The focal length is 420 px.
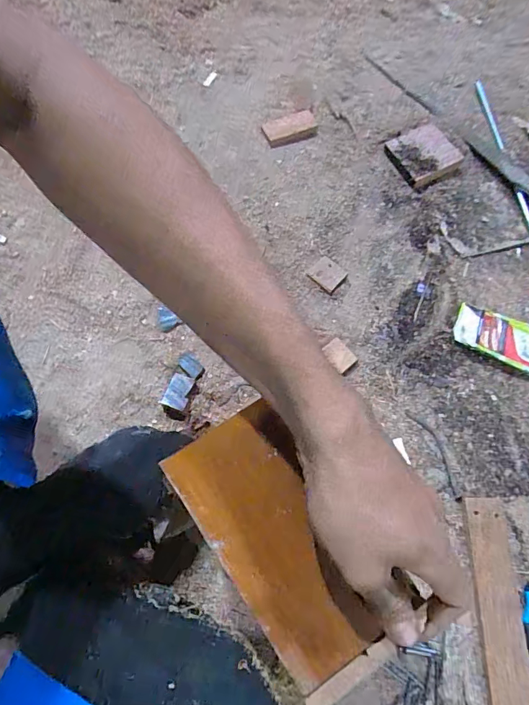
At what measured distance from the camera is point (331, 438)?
20.0cm

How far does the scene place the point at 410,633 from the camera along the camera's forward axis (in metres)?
0.23

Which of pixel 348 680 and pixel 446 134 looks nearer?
pixel 348 680

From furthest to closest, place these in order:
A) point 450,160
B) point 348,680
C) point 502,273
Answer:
point 450,160 → point 502,273 → point 348,680

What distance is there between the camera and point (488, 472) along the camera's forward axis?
16.82 inches

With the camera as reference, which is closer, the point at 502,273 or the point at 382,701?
the point at 382,701

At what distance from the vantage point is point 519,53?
76.3cm

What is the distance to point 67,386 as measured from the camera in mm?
477

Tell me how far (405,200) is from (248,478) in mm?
482

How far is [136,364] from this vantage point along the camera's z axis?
1.593 ft

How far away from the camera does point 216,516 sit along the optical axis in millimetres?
244

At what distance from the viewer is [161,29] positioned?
79.7cm

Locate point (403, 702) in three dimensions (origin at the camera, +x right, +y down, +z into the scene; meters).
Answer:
(0.119, 0.301, 0.353)

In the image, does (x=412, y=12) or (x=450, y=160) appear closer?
(x=450, y=160)

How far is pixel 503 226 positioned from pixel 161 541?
1.831 ft

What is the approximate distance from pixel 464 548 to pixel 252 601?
0.26 metres

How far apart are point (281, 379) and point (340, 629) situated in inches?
5.93

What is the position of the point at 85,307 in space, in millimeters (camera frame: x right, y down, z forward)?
(-217, -54, 517)

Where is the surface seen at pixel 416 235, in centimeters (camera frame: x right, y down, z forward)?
(19.9, -15.3, 55.1)

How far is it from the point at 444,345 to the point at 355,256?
16.0cm

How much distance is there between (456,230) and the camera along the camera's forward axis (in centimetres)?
54.9

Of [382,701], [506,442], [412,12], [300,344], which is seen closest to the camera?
[300,344]

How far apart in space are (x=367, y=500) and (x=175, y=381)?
0.30 m
